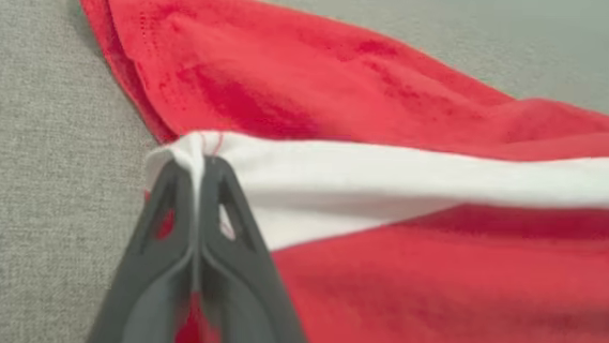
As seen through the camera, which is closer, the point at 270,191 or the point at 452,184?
the point at 270,191

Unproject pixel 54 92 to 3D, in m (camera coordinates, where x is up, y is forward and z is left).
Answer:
(0.031, 0.188, 0.096)

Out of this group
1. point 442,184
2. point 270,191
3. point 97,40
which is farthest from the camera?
point 97,40

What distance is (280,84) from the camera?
0.694ft

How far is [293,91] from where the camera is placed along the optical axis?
210 millimetres

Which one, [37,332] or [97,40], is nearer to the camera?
[37,332]

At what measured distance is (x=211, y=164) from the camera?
0.098 m

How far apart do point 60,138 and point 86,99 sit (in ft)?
0.081

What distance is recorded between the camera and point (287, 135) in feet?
0.675

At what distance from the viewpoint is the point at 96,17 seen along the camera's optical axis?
207 mm

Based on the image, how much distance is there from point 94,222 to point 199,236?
9.1 centimetres

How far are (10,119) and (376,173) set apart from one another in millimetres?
129

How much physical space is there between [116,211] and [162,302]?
0.104 metres

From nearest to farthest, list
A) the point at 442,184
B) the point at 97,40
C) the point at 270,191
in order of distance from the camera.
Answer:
the point at 270,191
the point at 442,184
the point at 97,40

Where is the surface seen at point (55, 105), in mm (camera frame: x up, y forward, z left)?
(25, 183, 93)

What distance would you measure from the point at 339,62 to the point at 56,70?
13.0 cm

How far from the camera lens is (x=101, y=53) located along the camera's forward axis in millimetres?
215

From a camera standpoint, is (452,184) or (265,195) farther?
(452,184)

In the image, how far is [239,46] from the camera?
0.739 ft

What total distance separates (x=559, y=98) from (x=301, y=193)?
11.13 inches

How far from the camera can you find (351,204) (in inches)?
5.26

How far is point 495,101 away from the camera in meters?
0.287

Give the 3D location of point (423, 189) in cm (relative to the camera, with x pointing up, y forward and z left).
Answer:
(-0.4, 13.9, -2.8)
